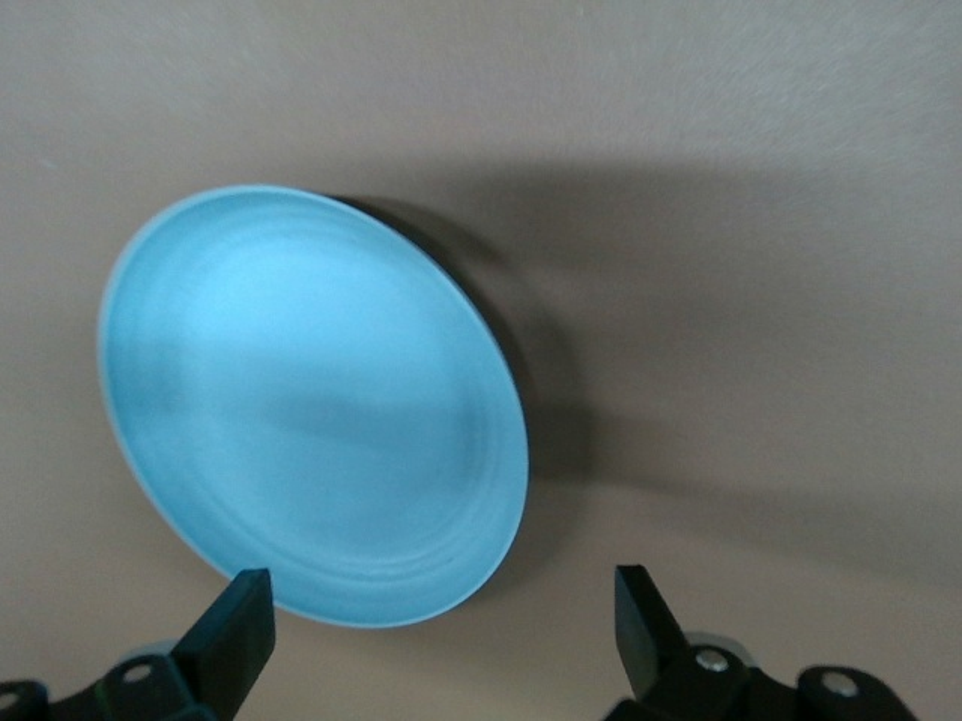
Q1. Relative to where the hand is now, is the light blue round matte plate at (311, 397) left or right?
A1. left

